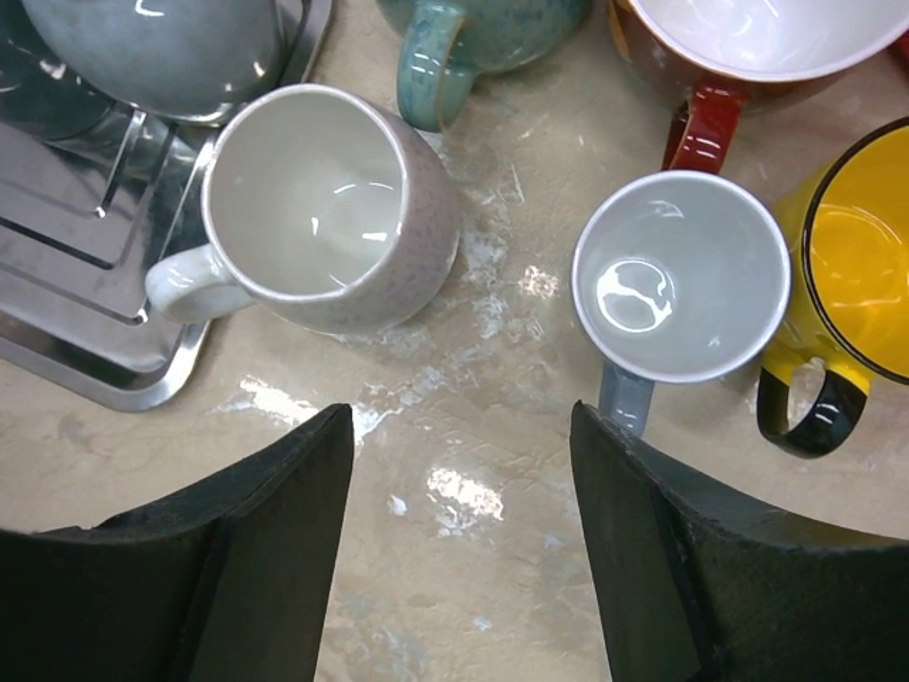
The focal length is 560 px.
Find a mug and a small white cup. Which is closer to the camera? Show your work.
Mug: pixel (333, 219), depth ≈ 28.5 cm
Small white cup: pixel (679, 269), depth ≈ 23.2 cm
Compare the depths: 23.2 < 28.5
Closer: small white cup
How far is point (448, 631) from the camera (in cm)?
27.6
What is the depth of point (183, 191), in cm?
29.3
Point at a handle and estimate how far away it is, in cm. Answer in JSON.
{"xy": [191, 284], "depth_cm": 21.1}
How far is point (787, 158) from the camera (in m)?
0.26
